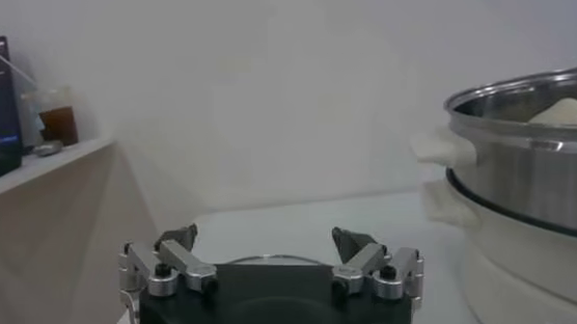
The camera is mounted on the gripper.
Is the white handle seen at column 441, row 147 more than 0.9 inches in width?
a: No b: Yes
b: Yes
